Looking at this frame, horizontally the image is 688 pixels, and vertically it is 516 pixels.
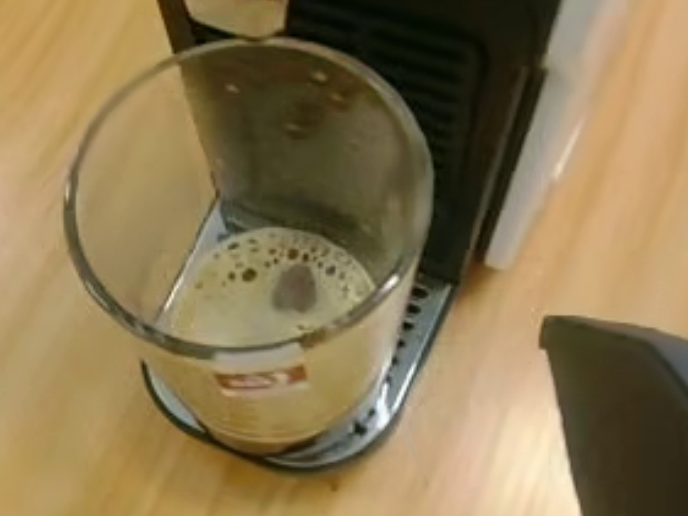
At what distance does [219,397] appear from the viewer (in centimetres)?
15.8

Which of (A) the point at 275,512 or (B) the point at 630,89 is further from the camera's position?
(B) the point at 630,89

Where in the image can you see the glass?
(250, 245)

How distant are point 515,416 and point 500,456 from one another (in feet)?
0.046

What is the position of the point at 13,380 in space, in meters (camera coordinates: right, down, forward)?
(-0.114, 0.041, 0.238)

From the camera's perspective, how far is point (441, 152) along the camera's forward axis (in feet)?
0.609

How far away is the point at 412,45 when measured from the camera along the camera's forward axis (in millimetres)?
164

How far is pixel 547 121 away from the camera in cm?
18.9

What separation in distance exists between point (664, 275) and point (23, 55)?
262 mm

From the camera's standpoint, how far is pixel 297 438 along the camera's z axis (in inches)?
7.50

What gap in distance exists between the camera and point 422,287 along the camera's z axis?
23.1cm

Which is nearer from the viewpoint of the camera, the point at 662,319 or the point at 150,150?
the point at 150,150

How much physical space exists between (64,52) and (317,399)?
0.713ft

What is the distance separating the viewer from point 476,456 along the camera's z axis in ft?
0.744

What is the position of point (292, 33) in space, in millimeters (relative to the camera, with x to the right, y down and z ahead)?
(-12, -48, 172)

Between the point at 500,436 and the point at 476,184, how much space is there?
0.276 ft

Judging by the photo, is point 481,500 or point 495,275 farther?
point 495,275

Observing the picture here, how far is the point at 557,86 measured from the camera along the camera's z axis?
0.182 metres
